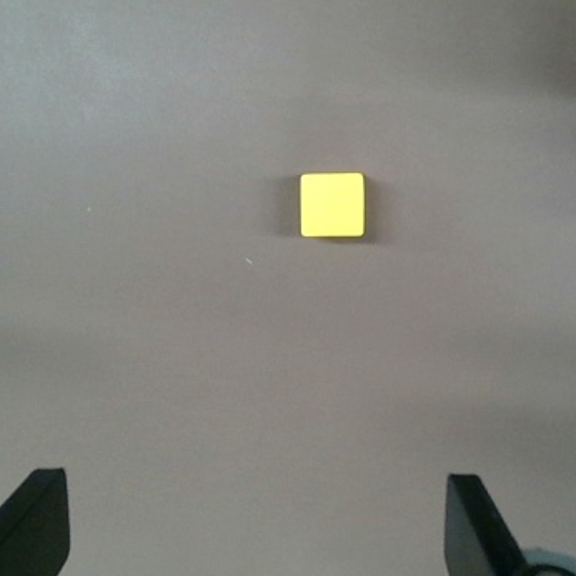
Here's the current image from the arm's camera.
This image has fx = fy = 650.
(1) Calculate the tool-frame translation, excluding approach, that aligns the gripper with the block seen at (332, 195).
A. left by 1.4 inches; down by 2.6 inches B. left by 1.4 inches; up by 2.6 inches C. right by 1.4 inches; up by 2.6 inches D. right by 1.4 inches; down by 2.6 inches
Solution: C
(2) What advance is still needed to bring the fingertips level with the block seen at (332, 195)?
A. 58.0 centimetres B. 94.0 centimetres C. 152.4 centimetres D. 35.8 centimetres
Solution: D
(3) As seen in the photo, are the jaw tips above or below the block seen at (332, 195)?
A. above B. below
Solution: B
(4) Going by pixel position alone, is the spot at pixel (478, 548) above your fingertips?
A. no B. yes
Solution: A
